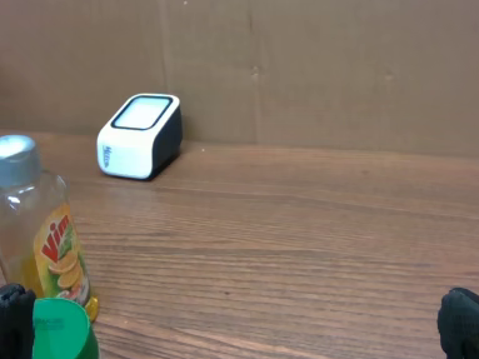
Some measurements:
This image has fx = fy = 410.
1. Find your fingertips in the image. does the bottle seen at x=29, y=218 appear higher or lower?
higher
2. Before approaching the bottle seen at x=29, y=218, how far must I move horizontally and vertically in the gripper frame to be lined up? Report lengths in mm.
left 147 / down 79
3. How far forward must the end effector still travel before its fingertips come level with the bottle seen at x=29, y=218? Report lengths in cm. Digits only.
15.8
